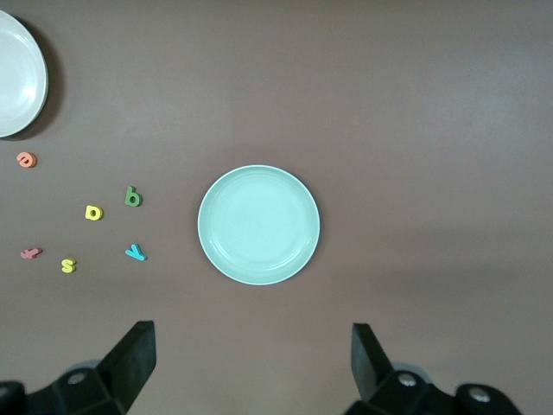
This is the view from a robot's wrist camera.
Input: Estimate the camera's range to the pale mint-green plate at (257, 216).
Output: Roughly 56.0 centimetres.
